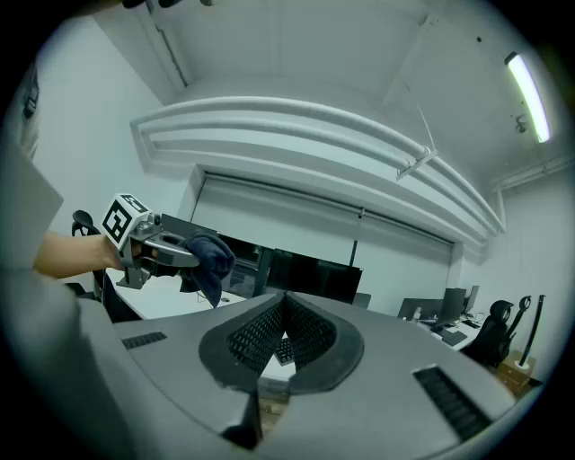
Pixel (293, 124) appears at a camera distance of 83.2 cm.
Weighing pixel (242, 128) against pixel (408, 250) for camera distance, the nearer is pixel (242, 128).
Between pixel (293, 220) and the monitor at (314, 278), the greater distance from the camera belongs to pixel (293, 220).
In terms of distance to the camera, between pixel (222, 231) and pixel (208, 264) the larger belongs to pixel (222, 231).
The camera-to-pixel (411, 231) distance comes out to 132.0 cm.
